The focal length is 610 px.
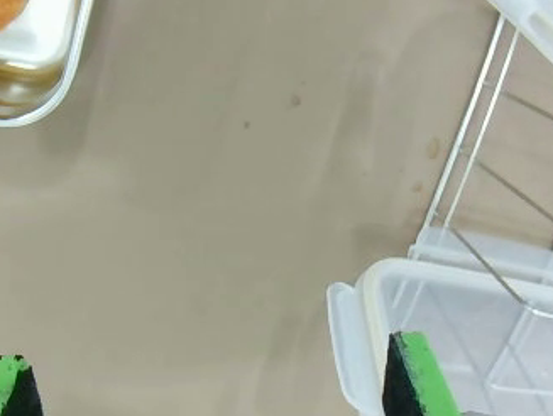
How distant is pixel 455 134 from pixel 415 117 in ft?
0.083

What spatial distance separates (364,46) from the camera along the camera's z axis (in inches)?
11.33

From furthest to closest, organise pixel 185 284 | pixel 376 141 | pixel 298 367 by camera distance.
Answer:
pixel 298 367, pixel 185 284, pixel 376 141

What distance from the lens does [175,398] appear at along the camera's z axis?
14.31 inches

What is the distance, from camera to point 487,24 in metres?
0.290

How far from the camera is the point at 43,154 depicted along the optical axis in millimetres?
289

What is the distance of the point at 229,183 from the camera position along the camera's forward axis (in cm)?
30.9

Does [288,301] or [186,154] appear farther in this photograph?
[288,301]

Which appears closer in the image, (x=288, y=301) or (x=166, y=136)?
(x=166, y=136)

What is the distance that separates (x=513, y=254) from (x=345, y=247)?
0.100m

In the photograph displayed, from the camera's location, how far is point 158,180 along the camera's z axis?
30.3cm

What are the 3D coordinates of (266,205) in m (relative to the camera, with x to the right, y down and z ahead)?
(-0.005, -0.001, 0.317)

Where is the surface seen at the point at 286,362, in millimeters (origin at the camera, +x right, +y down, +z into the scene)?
(7, 93, 362)

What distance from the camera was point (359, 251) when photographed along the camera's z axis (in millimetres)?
335

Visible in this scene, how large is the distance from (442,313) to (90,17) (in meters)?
0.221

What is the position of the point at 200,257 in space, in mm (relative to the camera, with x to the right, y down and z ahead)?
(-40, 26, 325)

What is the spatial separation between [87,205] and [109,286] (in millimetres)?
49

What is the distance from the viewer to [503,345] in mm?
297

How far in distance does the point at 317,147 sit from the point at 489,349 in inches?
5.25

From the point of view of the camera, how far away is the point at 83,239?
0.311 meters

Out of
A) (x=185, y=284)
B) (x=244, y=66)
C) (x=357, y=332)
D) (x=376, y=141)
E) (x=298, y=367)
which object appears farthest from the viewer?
(x=298, y=367)

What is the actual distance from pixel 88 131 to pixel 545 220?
0.851 ft
